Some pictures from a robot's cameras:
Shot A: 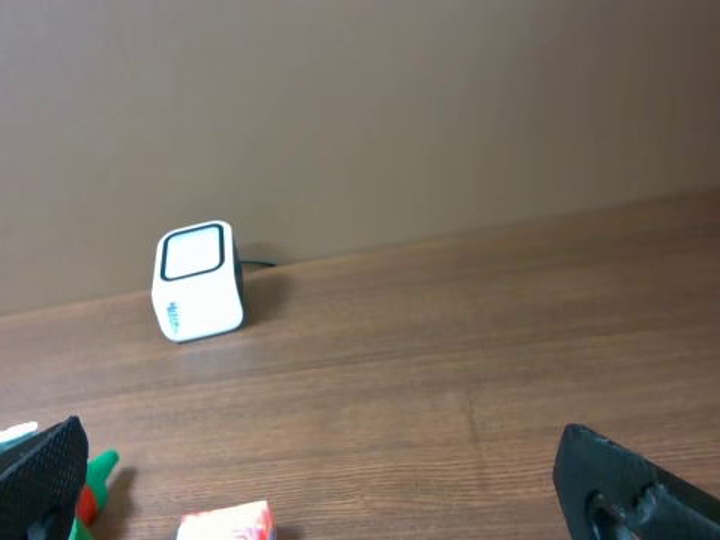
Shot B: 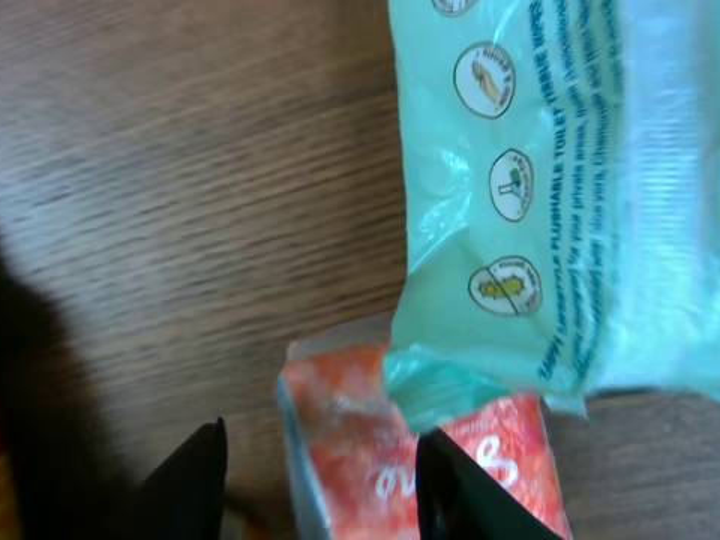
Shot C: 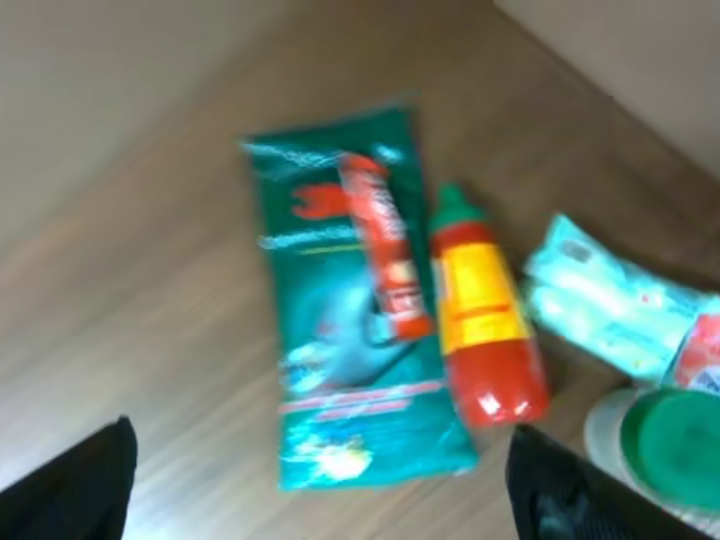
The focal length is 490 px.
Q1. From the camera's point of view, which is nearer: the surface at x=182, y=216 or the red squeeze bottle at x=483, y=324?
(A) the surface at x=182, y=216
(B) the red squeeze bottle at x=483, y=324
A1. (B) the red squeeze bottle at x=483, y=324

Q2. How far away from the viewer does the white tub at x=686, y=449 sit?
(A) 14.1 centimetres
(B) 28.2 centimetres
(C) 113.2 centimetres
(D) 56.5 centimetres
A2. (B) 28.2 centimetres

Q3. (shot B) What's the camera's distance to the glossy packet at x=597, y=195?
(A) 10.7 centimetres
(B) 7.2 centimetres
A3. (B) 7.2 centimetres

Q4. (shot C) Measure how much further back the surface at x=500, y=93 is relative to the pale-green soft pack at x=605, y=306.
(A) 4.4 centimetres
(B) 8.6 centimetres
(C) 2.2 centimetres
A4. (B) 8.6 centimetres

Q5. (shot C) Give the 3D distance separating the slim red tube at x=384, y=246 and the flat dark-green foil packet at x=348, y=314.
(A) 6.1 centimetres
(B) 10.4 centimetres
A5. (A) 6.1 centimetres

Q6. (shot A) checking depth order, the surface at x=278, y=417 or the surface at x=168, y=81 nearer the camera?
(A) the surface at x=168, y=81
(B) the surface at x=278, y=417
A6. (B) the surface at x=278, y=417

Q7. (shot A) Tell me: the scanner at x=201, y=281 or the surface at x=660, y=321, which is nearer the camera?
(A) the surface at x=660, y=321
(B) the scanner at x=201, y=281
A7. (A) the surface at x=660, y=321

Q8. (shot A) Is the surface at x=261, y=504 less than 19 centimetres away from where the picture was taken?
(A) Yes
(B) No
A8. (B) No

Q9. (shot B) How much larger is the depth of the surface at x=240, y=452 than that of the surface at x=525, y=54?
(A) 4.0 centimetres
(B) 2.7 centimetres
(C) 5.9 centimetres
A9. (C) 5.9 centimetres

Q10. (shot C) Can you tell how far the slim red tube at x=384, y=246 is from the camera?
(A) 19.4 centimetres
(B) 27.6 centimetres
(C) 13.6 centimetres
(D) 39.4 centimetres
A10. (D) 39.4 centimetres

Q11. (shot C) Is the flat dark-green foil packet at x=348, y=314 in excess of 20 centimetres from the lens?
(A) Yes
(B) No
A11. (A) Yes

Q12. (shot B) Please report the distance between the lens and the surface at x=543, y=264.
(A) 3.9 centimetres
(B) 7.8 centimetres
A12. (B) 7.8 centimetres

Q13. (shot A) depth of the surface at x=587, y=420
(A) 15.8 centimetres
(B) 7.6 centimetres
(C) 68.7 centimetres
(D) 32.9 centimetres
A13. (D) 32.9 centimetres

